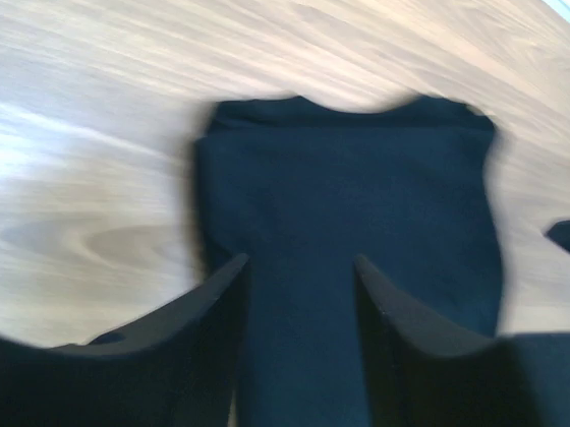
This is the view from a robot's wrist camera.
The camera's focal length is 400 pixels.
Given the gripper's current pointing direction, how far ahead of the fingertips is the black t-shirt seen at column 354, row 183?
approximately 12 cm
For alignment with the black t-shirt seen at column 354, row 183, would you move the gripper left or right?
right
